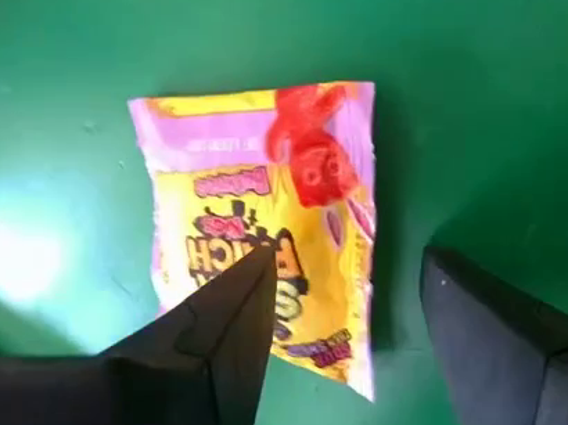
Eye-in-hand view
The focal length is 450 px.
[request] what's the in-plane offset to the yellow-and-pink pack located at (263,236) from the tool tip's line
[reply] 2.2 centimetres left and 0.7 centimetres up.
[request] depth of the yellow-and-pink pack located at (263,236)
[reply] Roughly 11.0 centimetres from the viewpoint.
